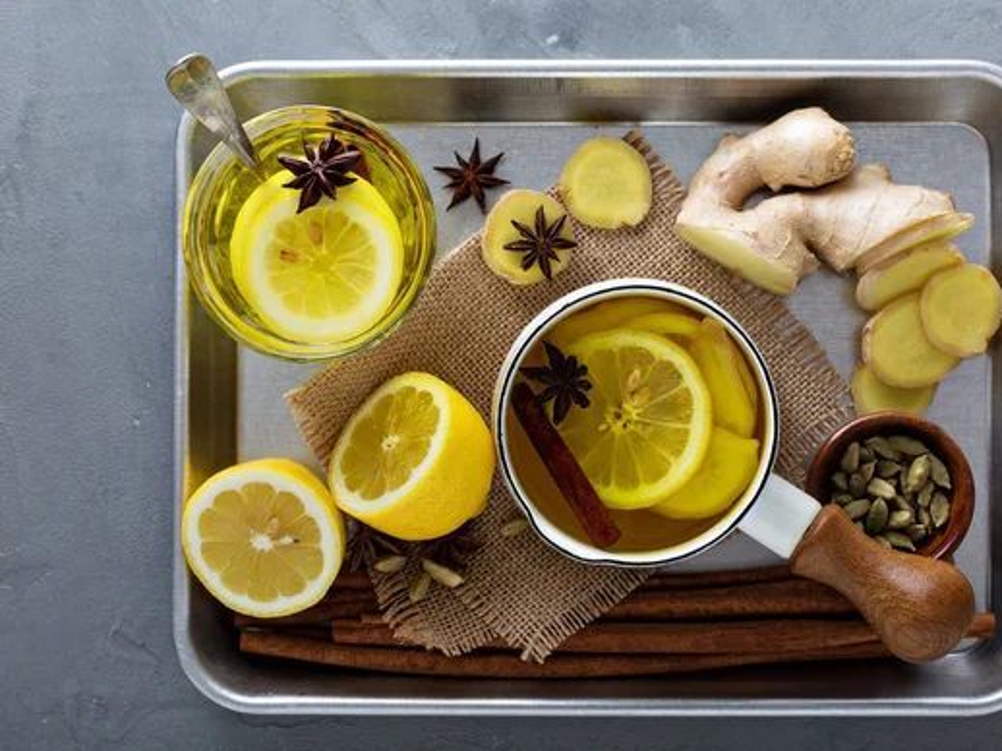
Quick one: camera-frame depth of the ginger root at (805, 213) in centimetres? Around 63.9 cm.
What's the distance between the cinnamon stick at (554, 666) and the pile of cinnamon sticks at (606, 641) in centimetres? Around 2.2 cm.
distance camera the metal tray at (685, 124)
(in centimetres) Around 65.8 cm.
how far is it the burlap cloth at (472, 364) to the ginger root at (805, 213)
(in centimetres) Around 13.6 cm.
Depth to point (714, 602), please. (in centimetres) Around 64.2 cm.
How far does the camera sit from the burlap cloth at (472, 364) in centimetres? Around 64.2 cm.
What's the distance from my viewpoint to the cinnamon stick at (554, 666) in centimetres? Around 64.3 cm.
